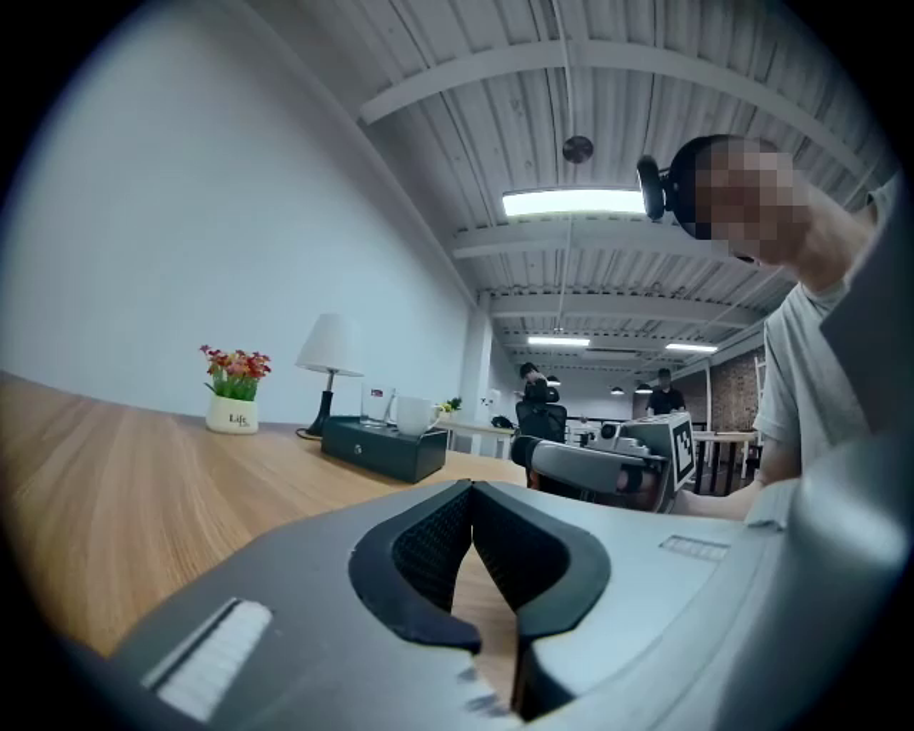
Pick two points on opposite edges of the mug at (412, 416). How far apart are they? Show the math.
Real span ≈ 8.2 cm
Edges: (396, 416), (434, 416)
Span in pixels = 434 − 396 = 38 px
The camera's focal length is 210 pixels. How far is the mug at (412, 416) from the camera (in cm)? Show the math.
Depth = focal length × real span ÷ span in pixels = 210 × 8.2 ÷ 38 = 45.3 cm
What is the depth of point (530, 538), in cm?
6.0
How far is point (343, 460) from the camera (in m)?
0.389
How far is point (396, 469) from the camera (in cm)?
35.3
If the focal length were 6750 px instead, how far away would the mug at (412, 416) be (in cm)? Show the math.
Depth = focal length × real span ÷ span in pixels = 6750 × 8.2 ÷ 38 = 1456.6 cm
